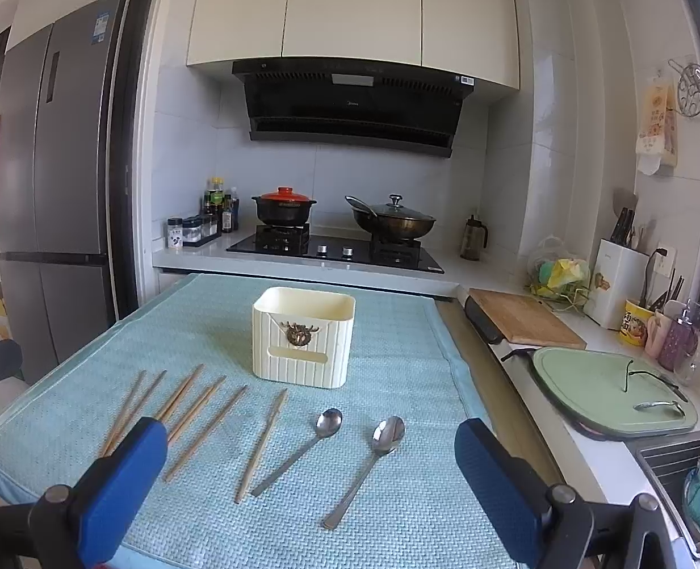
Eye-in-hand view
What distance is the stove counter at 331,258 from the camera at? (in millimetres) around 1153 millimetres
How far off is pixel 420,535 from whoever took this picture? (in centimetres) around 29.8 centimetres
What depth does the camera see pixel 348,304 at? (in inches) around 24.5 inches
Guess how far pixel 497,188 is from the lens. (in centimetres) around 132.6 centimetres
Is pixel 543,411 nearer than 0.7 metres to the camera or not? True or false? true
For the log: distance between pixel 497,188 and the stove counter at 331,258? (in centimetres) around 76.6 centimetres
